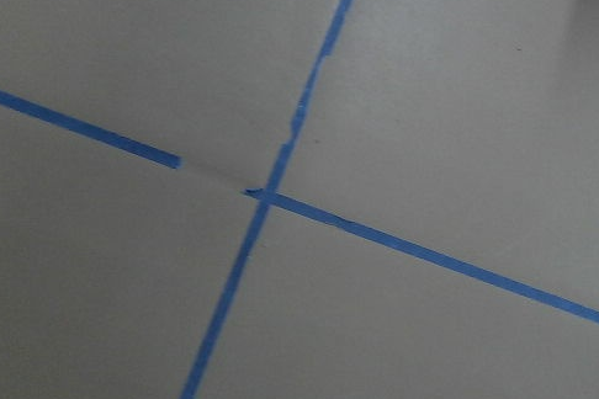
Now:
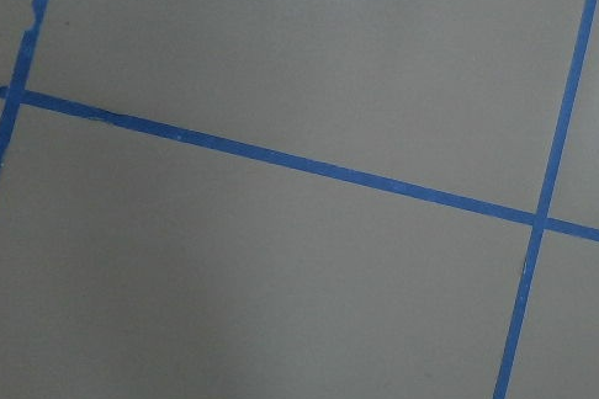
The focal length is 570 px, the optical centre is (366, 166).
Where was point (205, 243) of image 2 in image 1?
[408, 342]
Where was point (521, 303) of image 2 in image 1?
out of view
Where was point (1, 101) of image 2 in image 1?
[255, 201]
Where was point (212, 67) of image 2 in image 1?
[425, 188]
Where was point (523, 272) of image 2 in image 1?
out of view
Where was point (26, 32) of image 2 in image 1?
[283, 145]
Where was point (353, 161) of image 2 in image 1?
[530, 279]
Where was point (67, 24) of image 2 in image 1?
[315, 141]
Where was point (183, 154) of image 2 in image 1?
[396, 261]
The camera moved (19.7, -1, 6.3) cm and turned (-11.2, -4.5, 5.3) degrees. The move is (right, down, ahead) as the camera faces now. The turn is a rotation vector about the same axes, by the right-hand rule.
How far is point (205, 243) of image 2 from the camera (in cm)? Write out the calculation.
Match in image 1: (408, 342)
Lens distortion: small
Corrected for the turn = (408, 342) rotated by (11.2, 4.5, -5.3) degrees = (462, 220)
Parallax in x = 462 - 205 = 257 px
Pixels from centre = 462 - 366 = 96 px
Depth = (focal length * move right - pixels from centre * move ahead) / parallax = (570 * 19.7 - 96 * 6.3) / 257 = (11229 - 604.8) / 257 = 10624.2 / 257 = 41.3 cm
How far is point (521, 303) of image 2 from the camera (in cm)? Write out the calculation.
Match in image 1: out of view, so can't triangulate
Estimated depth: about 45.9 cm
